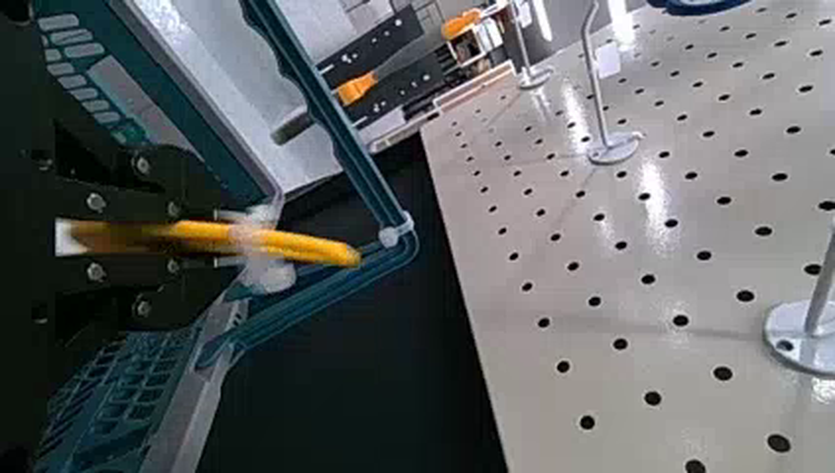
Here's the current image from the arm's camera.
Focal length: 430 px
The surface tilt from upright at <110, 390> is 82°.
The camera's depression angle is 34°.
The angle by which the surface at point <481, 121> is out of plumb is 90°.
